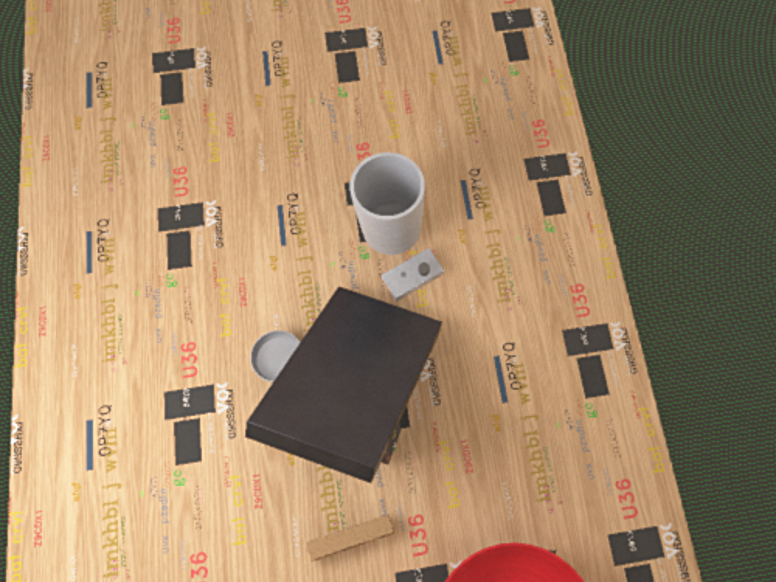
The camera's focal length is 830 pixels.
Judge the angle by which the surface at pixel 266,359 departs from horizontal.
1°

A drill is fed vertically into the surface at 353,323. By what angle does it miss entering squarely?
35°

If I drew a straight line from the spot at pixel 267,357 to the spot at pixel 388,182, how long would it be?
27.0 centimetres

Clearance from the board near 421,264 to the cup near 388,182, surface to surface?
1.6 centimetres

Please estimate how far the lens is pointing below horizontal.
71°

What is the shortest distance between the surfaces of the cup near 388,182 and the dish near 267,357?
15.4 centimetres

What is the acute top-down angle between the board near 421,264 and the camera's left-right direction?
31°

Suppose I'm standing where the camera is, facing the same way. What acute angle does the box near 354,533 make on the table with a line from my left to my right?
17°

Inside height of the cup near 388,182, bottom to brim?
12.7 centimetres

